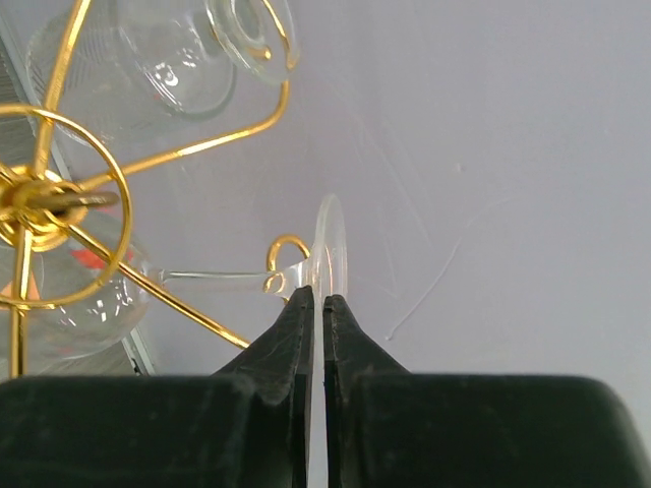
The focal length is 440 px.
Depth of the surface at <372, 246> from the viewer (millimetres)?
358 mm
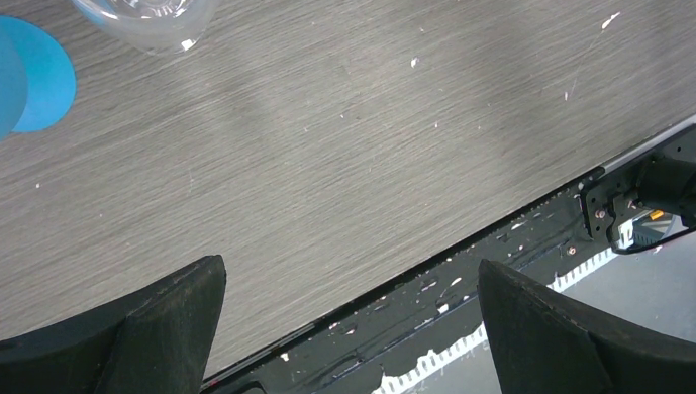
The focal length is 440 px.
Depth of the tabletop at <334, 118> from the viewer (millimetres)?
382 mm
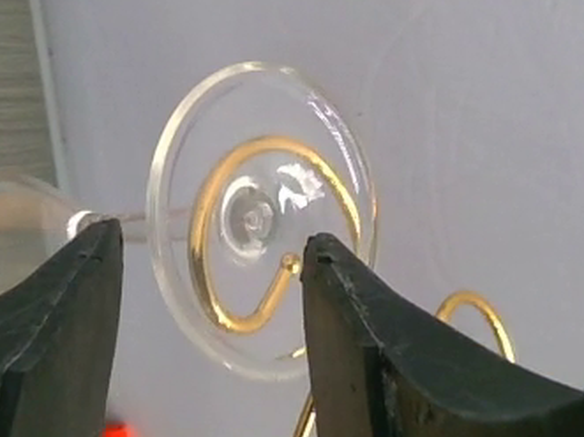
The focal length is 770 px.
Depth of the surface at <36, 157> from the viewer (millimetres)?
506 mm
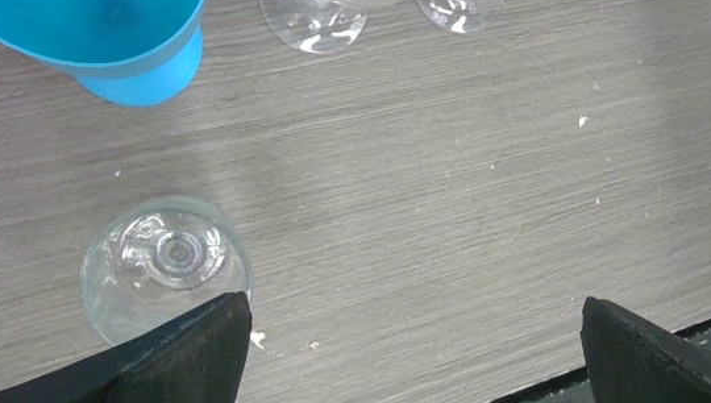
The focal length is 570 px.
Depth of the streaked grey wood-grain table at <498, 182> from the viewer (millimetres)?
400 mm
